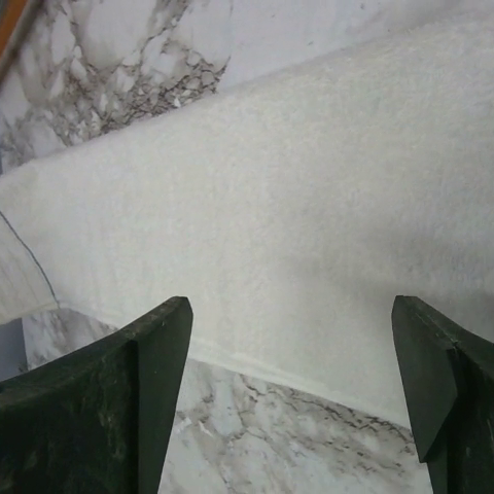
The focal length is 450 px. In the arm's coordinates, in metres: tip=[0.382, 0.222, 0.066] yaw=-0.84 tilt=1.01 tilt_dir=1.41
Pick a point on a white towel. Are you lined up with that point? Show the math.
White towel: at (390, 172)
Going straight down, the gripper lands at: (379, 281)
Error right in the image: about 0.007 m
Error up in the image: about 0.044 m
Image right, in the arm's axes = (cos(yaw), sin(yaw)) = (cos(-0.84), sin(-0.84)) = (0.667, -0.745)
Image up, in the arm's axes = (-sin(yaw), cos(yaw)) = (0.745, 0.667)
Move = error right * image right + error up * image up = 0.007 * (0.667, -0.745) + 0.044 * (0.745, 0.667) = (0.037, 0.024) m
Target = tip + move = (0.382, 0.222) + (0.037, 0.024) = (0.419, 0.246) m
Length of the move = sqrt(0.037^2 + 0.024^2) = 0.044 m
Lined up (within 0.02 m)? 0.044 >= 0.02, so no
